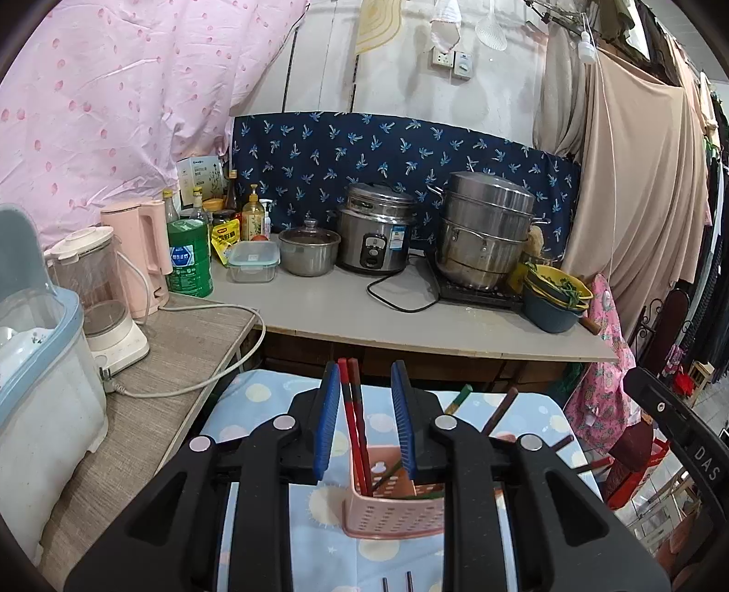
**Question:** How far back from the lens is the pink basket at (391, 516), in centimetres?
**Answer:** 21.9cm

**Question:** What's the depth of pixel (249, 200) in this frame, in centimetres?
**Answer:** 93.1cm

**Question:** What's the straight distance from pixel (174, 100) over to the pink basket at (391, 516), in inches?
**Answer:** 41.5in

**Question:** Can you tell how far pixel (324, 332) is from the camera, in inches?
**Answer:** 23.4in

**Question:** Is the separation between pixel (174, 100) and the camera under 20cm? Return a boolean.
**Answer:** false

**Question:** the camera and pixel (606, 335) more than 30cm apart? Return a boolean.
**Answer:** true

